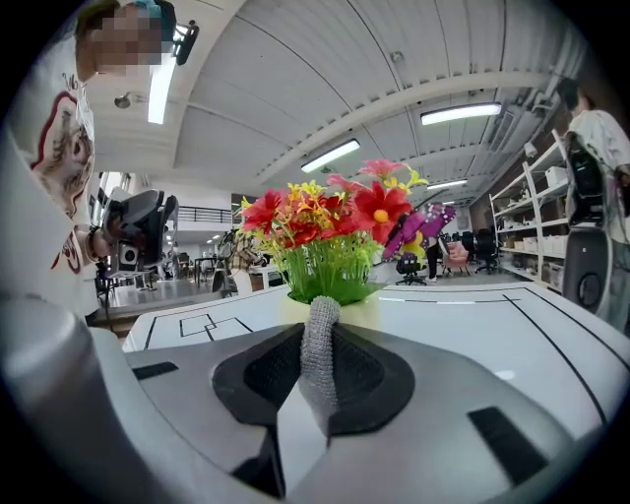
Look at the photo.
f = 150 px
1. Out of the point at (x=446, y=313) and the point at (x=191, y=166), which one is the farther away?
The point at (x=191, y=166)
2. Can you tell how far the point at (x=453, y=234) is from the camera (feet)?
About 15.4 feet
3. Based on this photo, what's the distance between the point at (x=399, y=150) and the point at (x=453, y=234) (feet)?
About 14.7 feet
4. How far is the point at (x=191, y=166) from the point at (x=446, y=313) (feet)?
About 13.6 feet
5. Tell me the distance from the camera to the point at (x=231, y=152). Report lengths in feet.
About 7.7 feet
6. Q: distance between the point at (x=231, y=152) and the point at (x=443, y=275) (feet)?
About 18.8 feet
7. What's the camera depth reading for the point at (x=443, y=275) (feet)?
About 10.6 feet
